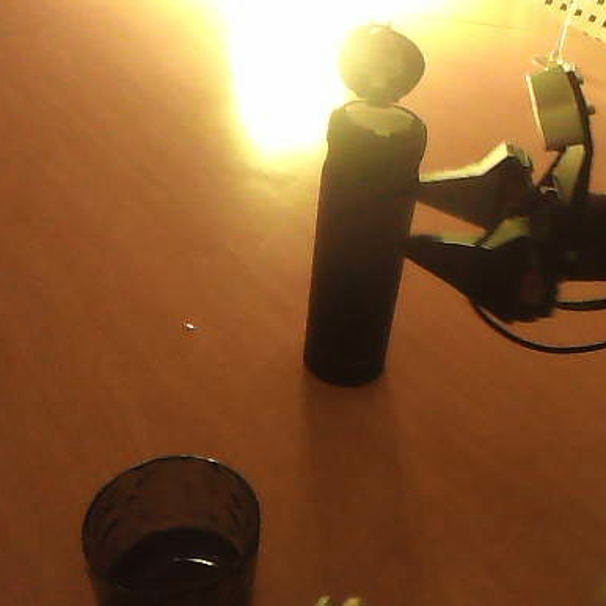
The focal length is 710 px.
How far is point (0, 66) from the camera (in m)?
0.874
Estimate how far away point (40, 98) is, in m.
0.827
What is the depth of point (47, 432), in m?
0.475
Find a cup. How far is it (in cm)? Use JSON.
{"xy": [168, 536], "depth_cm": 38.5}
